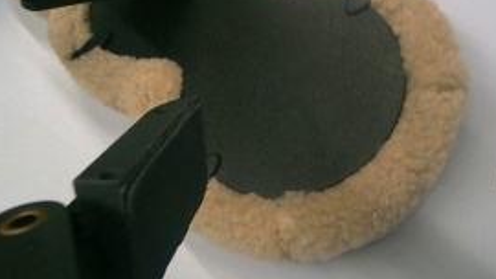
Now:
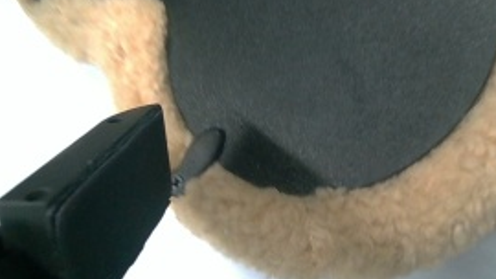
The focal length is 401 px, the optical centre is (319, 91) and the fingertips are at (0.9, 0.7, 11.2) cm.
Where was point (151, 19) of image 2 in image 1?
[173, 78]
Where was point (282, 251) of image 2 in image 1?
[259, 233]
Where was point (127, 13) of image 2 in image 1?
[154, 72]
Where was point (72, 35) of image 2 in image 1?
[107, 85]
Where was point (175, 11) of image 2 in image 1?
[190, 74]
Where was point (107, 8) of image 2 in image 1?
[139, 67]
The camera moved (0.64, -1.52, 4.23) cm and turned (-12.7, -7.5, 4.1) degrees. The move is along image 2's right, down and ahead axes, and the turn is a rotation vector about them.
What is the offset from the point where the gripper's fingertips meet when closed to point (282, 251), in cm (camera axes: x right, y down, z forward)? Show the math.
In image 1: (259, 233)
Lens distortion: small
Without the rotation = (259, 233) rotated by (12.7, 7.5, -4.1) degrees = (320, 140)
Parallax in y = 140 - 251 = -111 px
Pixels from centre = 140 - 91 = 49 px
Depth = (focal length * move down - pixels from centre * move ahead) / parallax = (401 * (-1.52) - 49 * 4.23) / (-111) = (-609.52 - 207.27) / (-111) = -816.79 / (-111) = 7.4 cm
Right of the camera = (x - centre x) * depth / focal length = (282 - 319) * 7.4 / 401 = -0.7 cm
Down from the camera = (y - centre y) * depth / focal length = (251 - 91) * 7.4 / 401 = 3.0 cm
Offset = (right, down, depth) - fingertips = (-0.7, 3.0, 7.4) - (0.9, 0.7, 11.2) = (-1.6, 2.3, -3.8) cm
If I closed now, would that point be between the fingertips? maybe
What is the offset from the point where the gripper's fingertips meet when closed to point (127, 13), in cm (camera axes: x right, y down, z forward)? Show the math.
In image 1: (154, 72)
Lens distortion: small
Without the rotation = (154, 72) rotated by (12.7, 7.5, -4.1) degrees = (204, -7)
Parallax in x = 204 - 127 = 77 px
Pixels from centre = 204 - 319 = -115 px
Depth = (focal length * move right - pixels from centre * move ahead) / parallax = (401 * 0.64 - (-115) * 4.23) / 77 = (256.64 - (-486.45)) / 77 = 743.09 / 77 = 9.7 cm
Right of the camera = (x - centre x) * depth / focal length = (127 - 319) * 9.7 / 401 = -4.6 cm
Down from the camera = (y - centre y) * depth / focal length = (13 - 91) * 9.7 / 401 = -1.9 cm
Offset = (right, down, depth) - fingertips = (-4.6, -1.9, 9.7) - (0.9, 0.7, 11.2) = (-5.5, -2.6, -1.5) cm
If I closed now, would that point be between the fingertips? no
